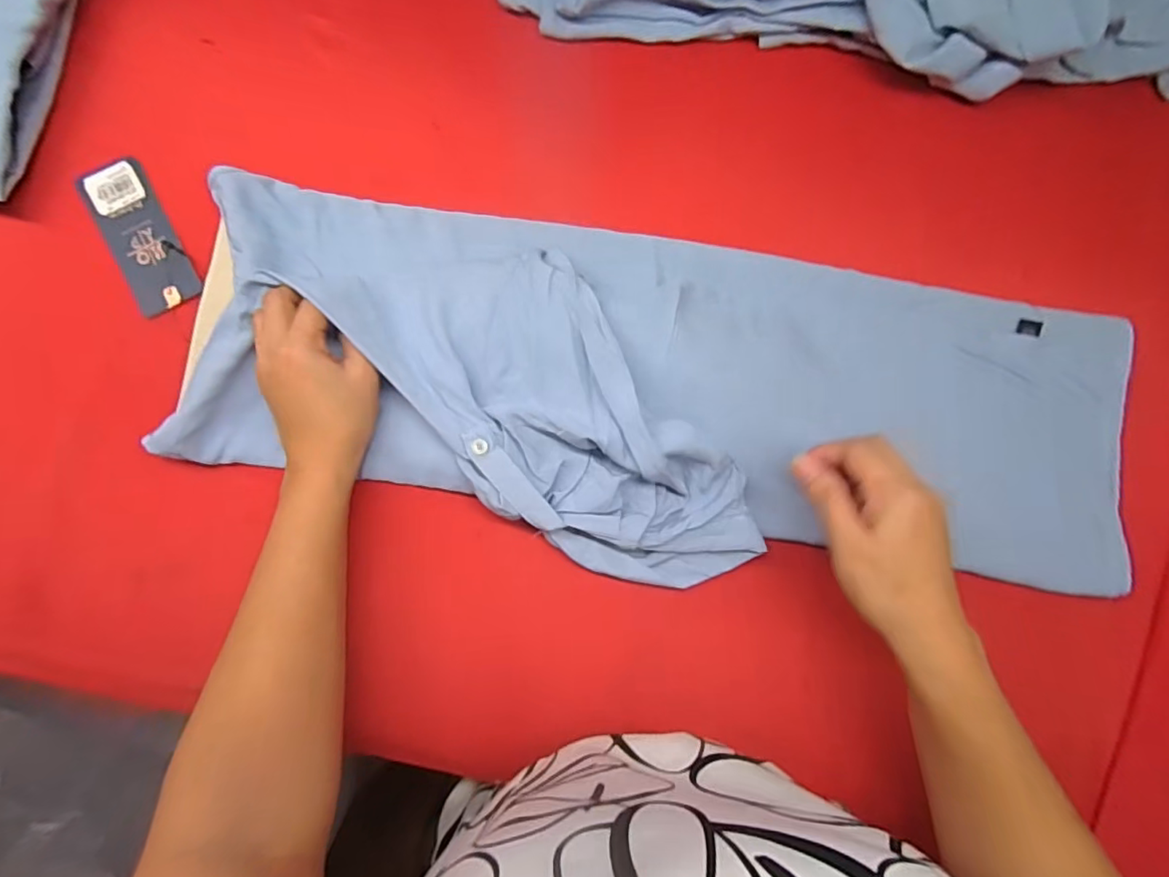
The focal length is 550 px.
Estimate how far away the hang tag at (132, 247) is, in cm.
40.5
